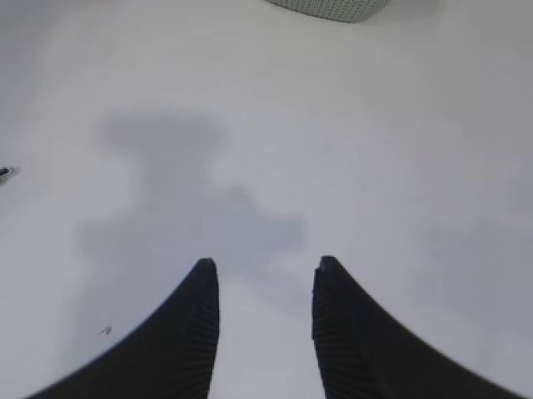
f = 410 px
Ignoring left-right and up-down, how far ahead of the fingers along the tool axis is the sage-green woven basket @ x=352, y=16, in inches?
The forward distance from the fingertips along the approach axis to the sage-green woven basket @ x=352, y=16 is 12 inches.

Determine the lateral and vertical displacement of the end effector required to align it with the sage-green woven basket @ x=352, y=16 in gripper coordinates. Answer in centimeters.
The alignment correction needed for the sage-green woven basket @ x=352, y=16 in the end effector's frame is 9 centimeters right and 6 centimeters up.

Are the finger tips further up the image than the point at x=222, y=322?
Yes.

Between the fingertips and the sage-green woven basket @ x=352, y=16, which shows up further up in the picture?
The sage-green woven basket @ x=352, y=16 is further up in the picture.

